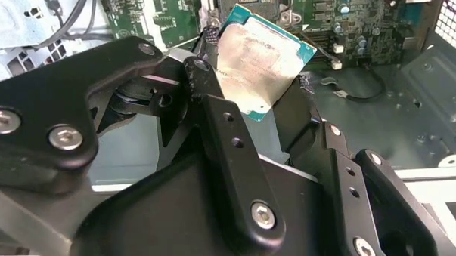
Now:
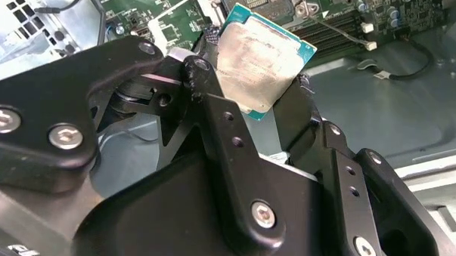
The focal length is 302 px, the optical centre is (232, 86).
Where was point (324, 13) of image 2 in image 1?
[304, 26]
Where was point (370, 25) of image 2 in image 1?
[341, 47]
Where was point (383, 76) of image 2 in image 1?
[341, 95]
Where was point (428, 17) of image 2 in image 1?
[388, 53]
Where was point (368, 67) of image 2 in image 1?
[330, 84]
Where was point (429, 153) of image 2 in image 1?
hidden
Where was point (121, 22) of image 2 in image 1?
out of view
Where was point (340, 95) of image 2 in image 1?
hidden
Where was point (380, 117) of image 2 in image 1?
hidden
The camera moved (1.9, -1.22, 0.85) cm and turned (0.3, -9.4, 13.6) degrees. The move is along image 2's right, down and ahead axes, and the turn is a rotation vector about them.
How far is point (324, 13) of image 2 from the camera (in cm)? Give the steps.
Same point in image 1: (304, 26)
Lens distortion: small
Without the rotation = (304, 26) rotated by (-0.3, 9.4, -13.6) degrees = (341, 3)
Parallax in x = 341 - 324 = 17 px
Pixels from centre = 341 - 232 = 109 px
Depth = (focal length * move right - pixels from centre * move ahead) / parallax = (302 * 1.9 - 109 * 0.85) / 17 = (573.8 - 92.65) / 17 = 481.15 / 17 = 28.3 cm
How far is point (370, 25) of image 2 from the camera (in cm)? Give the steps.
Same point in image 1: (341, 47)
Lens distortion: small
Without the rotation = (341, 47) rotated by (-0.3, 9.4, -13.6) degrees = (387, 13)
Parallax in x = 387 - 370 = 17 px
Pixels from centre = 387 - 232 = 155 px
Depth = (focal length * move right - pixels from centre * move ahead) / parallax = (302 * 1.9 - 155 * 0.85) / 17 = (573.8 - 131.75) / 17 = 442.05 / 17 = 26.0 cm
